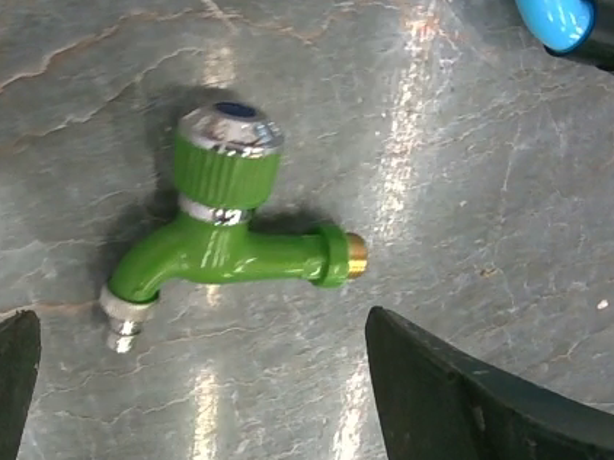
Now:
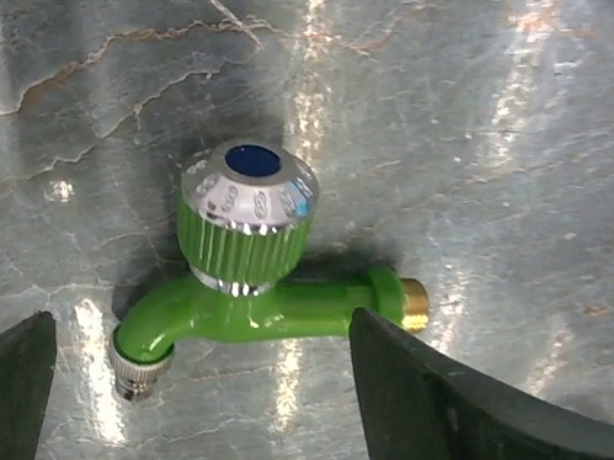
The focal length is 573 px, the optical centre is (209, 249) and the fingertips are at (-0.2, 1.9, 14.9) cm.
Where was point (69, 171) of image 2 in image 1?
[78, 129]
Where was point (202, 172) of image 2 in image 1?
[198, 116]
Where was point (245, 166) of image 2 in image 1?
[232, 111]
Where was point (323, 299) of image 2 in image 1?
[284, 244]
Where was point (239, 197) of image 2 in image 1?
[231, 129]
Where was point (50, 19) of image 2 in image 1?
out of view
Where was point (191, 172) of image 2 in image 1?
[186, 118]
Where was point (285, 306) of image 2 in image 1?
[256, 247]
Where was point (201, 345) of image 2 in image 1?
[177, 303]
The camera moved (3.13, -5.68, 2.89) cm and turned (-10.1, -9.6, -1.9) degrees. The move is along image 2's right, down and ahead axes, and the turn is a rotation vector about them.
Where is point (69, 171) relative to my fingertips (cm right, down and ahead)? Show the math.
Match in image 1: (78, 129)
Lens distortion: small
Without the rotation = (78, 129) rotated by (10.1, 9.6, 1.9) degrees = (178, 20)
Parallax in y = 20 - 171 = -151 px
Pixels from centre = 20 - 249 = -229 px
Depth = (focal length × move down - pixels from centre × move ahead) / parallax = (573 × (-5.68) - (-229) × 2.89) / (-151) = (-3254.64 - (-661.81)) / (-151) = -2592.83 / (-151) = 17.2 cm
Right of the camera = (x - centre x) × depth / focal length = (69 - 209) × 17.2 / 573 = -4.2 cm
Down from the camera = (y - centre y) × depth / focal length = (171 - 249) × 17.2 / 573 = -2.3 cm
From the fingertips = (right, down, depth) - fingertips = (-4.2, -2.3, 17.2) - (-0.2, 1.9, 14.9) = (-4.0, -4.2, 2.3) cm
Would the fingertips close on that exact spot? no
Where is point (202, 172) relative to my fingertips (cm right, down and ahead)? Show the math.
Match in image 1: (198, 116)
Lens distortion: small
Without the rotation = (198, 116) rotated by (10.1, 9.6, 1.9) degrees = (304, 3)
Parallax in y = 3 - 172 = -169 px
Pixels from centre = 3 - 249 = -246 px
Depth = (focal length × move down - pixels from centre × move ahead) / parallax = (573 × (-5.68) - (-246) × 2.89) / (-169) = (-3254.64 - (-710.94)) / (-169) = -2543.7 / (-169) = 15.1 cm
Right of the camera = (x - centre x) × depth / focal length = (202 - 209) × 15.1 / 573 = -0.2 cm
Down from the camera = (y - centre y) × depth / focal length = (172 - 249) × 15.1 / 573 = -2.0 cm
From the fingertips = (right, down, depth) - fingertips = (-0.2, -2.0, 15.1) - (-0.2, 1.9, 14.9) = (0.0, -3.9, 0.2) cm
Would the fingertips close on that exact spot? no
